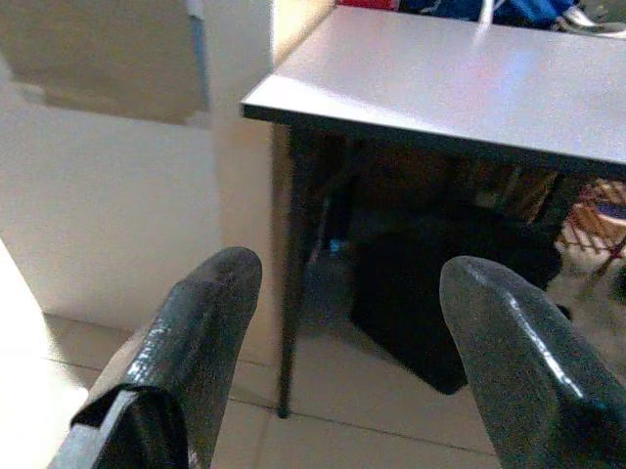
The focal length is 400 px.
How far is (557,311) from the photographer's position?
7.2 centimetres

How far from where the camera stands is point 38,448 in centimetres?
80.3

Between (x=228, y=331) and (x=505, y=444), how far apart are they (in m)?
0.06

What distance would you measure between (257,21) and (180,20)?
0.334ft

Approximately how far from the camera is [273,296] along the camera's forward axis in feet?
2.71

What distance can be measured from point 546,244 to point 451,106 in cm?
74.6

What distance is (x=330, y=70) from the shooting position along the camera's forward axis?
1.687 feet

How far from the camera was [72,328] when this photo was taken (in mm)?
991

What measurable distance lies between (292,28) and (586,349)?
63.1 centimetres

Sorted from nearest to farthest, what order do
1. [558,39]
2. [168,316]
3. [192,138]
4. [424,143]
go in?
[168,316]
[424,143]
[192,138]
[558,39]

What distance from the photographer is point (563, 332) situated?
6.6 cm

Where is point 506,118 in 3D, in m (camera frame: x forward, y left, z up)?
(0.445, -0.214, 0.130)

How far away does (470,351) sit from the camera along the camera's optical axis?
0.289 ft

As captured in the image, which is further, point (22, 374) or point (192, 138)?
point (22, 374)

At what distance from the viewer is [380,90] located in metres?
0.48

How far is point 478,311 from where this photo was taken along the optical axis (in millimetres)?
84

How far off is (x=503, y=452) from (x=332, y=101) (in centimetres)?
40.5

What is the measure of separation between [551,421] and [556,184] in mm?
1184

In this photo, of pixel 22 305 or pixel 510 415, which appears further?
pixel 22 305

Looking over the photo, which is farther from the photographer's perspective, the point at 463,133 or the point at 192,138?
the point at 192,138

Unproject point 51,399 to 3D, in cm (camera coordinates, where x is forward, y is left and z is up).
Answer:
(86.8, 57.9, -36.3)

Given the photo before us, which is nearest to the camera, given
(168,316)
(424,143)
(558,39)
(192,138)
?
(168,316)

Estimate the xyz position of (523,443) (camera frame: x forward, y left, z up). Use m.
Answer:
(0.067, -0.035, -0.036)
